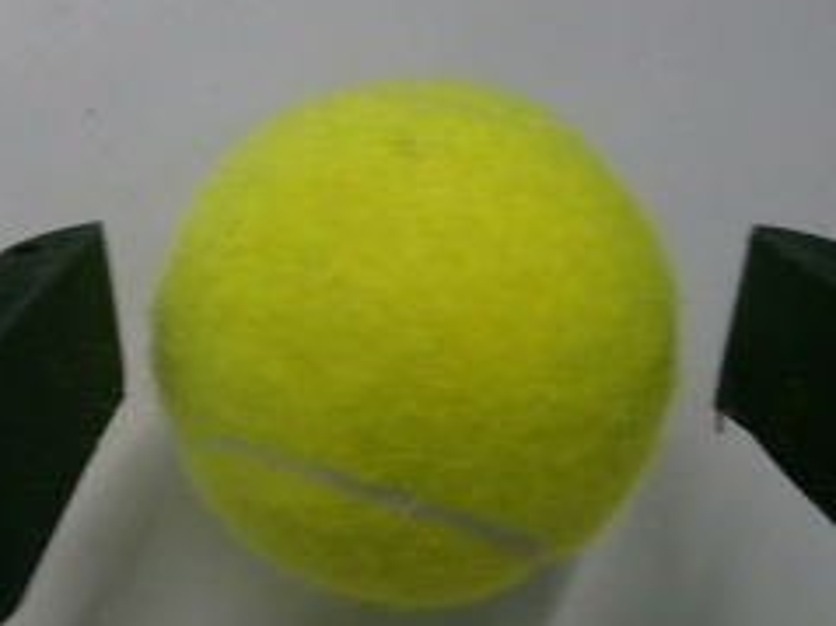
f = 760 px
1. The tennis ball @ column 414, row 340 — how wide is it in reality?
58 millimeters
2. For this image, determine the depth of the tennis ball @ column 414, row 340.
71 millimeters
